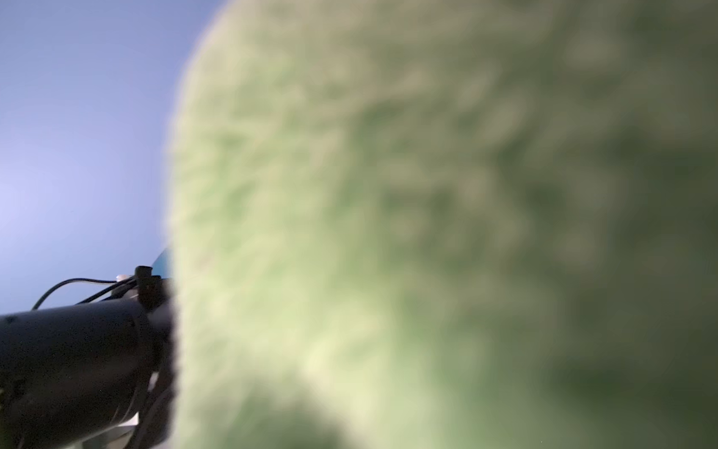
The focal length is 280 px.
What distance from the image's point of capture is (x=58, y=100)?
50.4 centimetres

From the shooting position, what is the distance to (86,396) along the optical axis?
0.135 m

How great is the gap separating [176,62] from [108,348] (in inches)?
23.27

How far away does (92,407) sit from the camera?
0.455 ft

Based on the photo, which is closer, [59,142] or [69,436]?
[69,436]

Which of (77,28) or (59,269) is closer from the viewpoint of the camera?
(77,28)

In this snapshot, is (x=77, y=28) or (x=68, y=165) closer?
(x=77, y=28)

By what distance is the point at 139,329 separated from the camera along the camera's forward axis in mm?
159

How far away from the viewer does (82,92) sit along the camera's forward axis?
51.4cm

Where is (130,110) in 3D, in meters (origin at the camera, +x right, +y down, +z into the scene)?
(-0.431, -0.202, 0.557)

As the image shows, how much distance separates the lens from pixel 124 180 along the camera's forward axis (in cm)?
60.0

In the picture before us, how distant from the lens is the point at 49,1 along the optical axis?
45.1 cm

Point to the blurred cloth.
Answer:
(454, 182)

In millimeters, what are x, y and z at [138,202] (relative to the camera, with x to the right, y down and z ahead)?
(-463, -46, 628)

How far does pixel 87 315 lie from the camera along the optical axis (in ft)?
0.491

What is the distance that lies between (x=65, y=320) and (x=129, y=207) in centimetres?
59.5

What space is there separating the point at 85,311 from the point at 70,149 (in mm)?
569

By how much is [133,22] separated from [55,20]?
0.100 m
